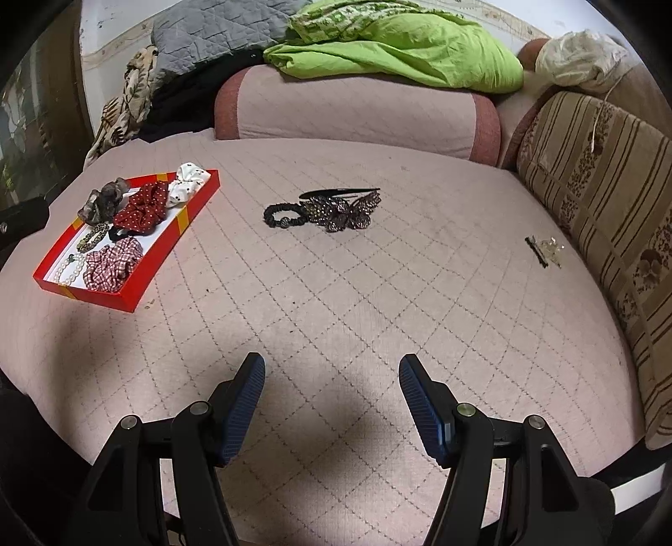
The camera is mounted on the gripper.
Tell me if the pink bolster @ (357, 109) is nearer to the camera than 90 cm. yes
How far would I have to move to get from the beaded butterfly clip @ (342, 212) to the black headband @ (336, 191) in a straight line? 3.0 cm
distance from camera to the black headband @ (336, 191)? 29.9 cm
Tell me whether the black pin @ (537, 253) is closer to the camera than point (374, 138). yes
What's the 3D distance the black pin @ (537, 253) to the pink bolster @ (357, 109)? 50.7 cm
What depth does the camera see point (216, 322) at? 21.3 cm
